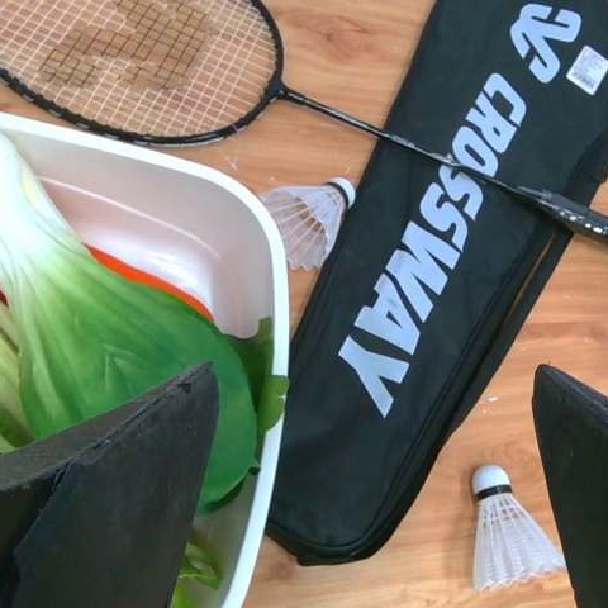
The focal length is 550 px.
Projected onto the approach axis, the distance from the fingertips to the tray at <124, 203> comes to 7.3 in.
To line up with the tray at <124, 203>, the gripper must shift left.
